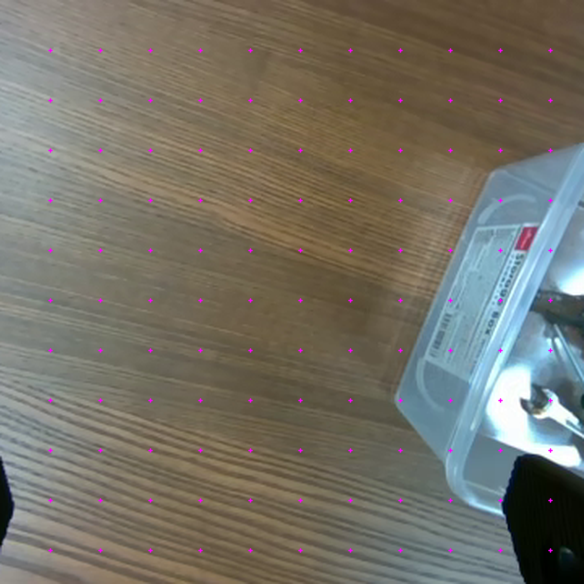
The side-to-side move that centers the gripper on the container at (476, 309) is 0.11 m right.
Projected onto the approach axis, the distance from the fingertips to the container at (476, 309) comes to 0.16 m.
